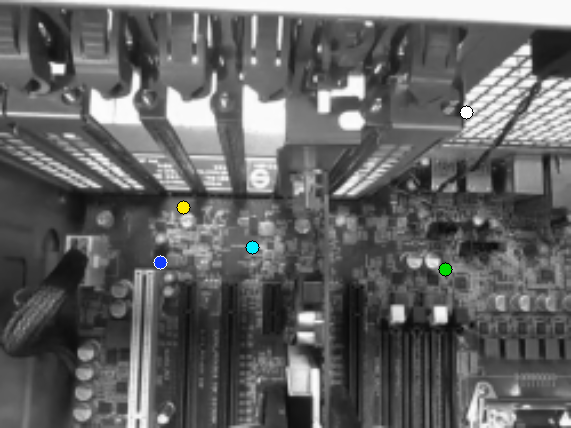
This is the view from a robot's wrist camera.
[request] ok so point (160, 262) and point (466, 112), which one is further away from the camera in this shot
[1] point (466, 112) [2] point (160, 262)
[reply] 2
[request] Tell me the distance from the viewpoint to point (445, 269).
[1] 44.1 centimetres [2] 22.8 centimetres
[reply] 2
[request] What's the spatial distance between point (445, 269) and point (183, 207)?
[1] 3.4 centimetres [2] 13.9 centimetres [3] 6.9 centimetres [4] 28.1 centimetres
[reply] 2
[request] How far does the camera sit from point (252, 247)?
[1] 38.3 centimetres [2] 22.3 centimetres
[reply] 2
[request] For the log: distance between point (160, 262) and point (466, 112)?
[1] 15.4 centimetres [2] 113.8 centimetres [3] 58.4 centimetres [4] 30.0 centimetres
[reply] 1
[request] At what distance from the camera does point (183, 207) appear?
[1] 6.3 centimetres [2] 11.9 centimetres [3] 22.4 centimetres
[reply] 3
